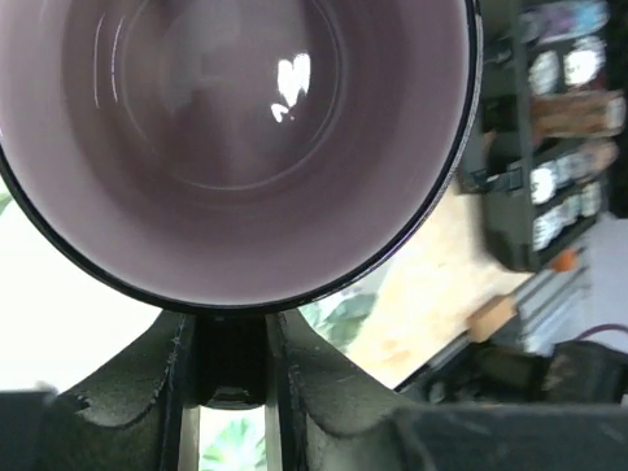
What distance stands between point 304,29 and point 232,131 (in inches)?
1.09

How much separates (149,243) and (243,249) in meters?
0.019

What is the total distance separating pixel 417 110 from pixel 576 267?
0.802m

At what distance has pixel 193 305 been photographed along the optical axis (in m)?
0.100

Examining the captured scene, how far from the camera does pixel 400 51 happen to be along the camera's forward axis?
0.373 feet

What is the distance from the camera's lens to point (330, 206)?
120mm

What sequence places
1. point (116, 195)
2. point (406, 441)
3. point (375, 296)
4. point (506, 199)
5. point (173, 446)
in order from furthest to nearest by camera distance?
point (506, 199)
point (375, 296)
point (116, 195)
point (173, 446)
point (406, 441)

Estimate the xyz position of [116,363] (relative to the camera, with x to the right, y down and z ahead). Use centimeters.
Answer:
(-3.2, 2.1, 8.7)

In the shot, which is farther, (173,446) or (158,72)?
(158,72)

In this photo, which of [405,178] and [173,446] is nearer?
[173,446]

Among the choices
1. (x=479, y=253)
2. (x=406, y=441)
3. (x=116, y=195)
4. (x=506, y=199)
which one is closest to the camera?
(x=406, y=441)

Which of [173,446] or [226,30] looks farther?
[226,30]

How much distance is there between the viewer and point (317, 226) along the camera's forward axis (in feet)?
0.386

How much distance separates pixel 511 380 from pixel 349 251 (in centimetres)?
54.4

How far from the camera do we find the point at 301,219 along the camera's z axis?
12.0 cm

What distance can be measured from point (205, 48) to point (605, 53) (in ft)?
2.271

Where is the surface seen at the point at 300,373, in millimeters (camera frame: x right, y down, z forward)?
(-2, 22, 89)

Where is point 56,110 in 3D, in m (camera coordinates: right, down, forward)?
(-0.048, -0.023, 0.099)

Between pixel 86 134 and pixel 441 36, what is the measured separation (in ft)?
0.229

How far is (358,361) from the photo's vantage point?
500 millimetres

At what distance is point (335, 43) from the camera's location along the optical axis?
0.411ft

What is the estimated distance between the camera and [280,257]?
11.3 centimetres

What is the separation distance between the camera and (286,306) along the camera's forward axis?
0.105 metres
